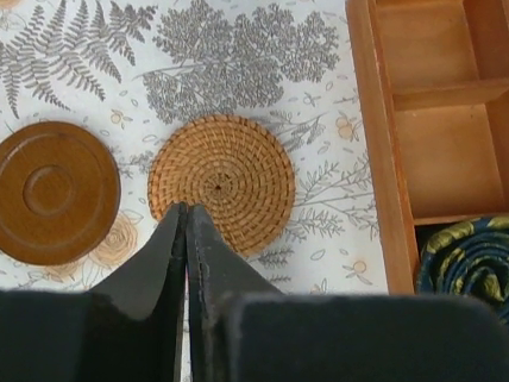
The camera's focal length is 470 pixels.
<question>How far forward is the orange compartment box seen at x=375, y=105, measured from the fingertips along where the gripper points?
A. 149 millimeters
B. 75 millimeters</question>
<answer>A.</answer>
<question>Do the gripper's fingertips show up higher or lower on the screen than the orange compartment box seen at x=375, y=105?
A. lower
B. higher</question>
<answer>A.</answer>
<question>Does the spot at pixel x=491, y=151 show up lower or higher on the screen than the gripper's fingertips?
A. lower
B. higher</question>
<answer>B.</answer>
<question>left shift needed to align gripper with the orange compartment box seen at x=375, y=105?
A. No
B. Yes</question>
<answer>A.</answer>
